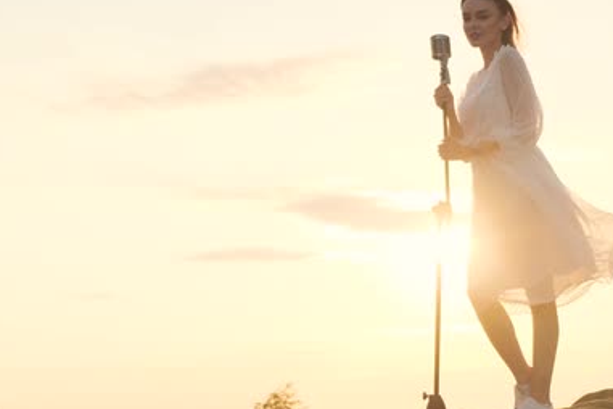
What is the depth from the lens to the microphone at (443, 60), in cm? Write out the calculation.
Opposite edges: (440, 33), (442, 84)
Real span across the view ≈ 36.7 cm
Span in pixels = √((442 − 440)² + (84 − 33)²) = 51 px
Focal length ≈ 1480 px
Distance = focal length × real span ÷ span in pixels = 1480 × 36.7 ÷ 51 = 1065.0 cm
